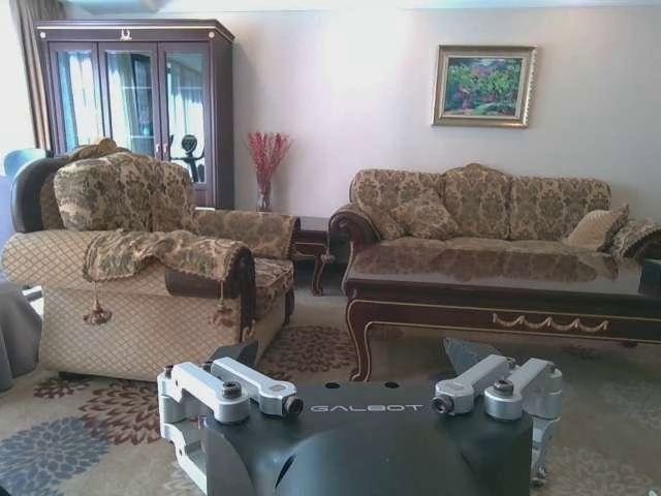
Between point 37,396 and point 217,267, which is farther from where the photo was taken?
point 37,396

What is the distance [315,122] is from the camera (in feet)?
11.986

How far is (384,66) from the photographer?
349.2 cm

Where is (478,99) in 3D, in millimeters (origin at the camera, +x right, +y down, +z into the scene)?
(1254, -1317, 3448)

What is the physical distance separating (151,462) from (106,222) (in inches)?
36.64

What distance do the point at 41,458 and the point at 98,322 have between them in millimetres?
456

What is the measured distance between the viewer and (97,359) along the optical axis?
1.701m

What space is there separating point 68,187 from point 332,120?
8.145ft

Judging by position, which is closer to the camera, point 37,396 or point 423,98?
point 37,396

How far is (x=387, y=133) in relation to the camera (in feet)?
11.809

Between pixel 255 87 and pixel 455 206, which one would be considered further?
pixel 255 87

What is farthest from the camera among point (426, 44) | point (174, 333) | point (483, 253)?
point (426, 44)

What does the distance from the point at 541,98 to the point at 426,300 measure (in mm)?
2635

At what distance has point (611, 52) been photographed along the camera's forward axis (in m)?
3.260

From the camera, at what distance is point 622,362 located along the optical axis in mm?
2148

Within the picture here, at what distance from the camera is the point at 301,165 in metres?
3.746

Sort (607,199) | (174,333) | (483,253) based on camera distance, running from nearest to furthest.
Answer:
(174,333), (483,253), (607,199)

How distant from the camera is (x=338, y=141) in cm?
366.3

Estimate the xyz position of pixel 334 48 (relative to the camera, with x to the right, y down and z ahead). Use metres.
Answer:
(0.022, -1.788, 3.510)

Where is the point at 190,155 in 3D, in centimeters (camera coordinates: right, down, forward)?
(-122.0, -85.3, 350.9)

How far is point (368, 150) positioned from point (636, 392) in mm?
2613

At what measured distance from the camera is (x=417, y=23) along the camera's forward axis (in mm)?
3393

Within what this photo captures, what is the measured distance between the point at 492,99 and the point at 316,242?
1964 millimetres
